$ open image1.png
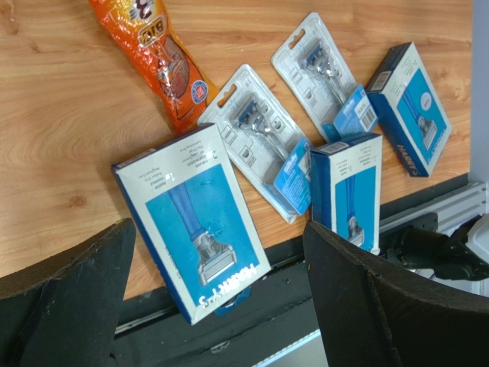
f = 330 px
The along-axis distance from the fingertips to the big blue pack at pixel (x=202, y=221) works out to 11.6 centimetres.
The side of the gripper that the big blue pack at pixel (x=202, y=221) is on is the left.
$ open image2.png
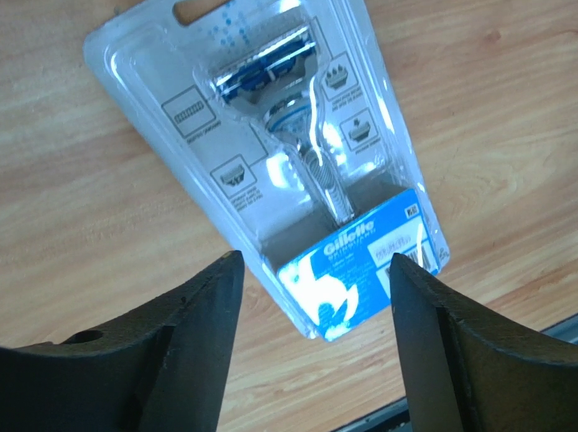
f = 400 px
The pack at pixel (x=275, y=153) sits 5.9 centimetres from the gripper's fingertips.
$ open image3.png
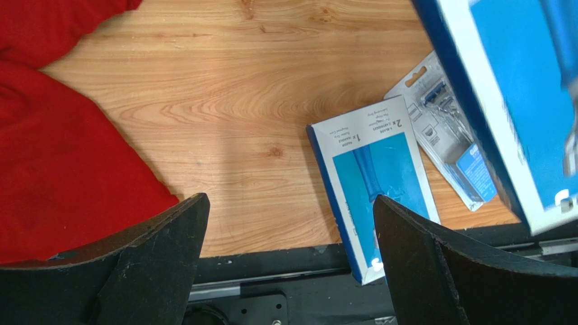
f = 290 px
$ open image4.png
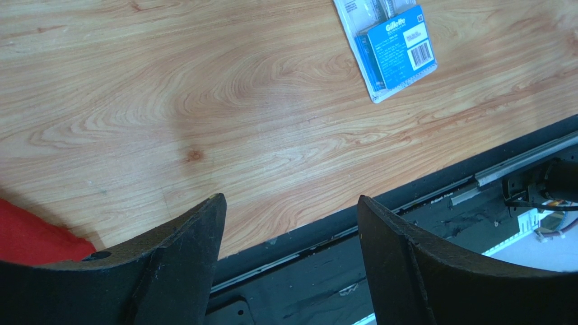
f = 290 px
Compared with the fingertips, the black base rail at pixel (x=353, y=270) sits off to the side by 7.7 centimetres to the right.
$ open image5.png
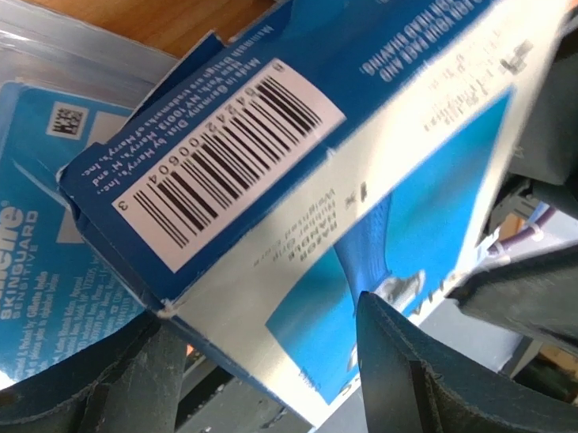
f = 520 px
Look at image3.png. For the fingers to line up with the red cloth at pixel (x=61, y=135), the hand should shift 22.9 centimetres to the left.
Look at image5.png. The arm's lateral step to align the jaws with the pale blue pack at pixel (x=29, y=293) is 5.5 centimetres to the left.
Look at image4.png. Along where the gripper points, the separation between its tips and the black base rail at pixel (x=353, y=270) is 5.5 centimetres.
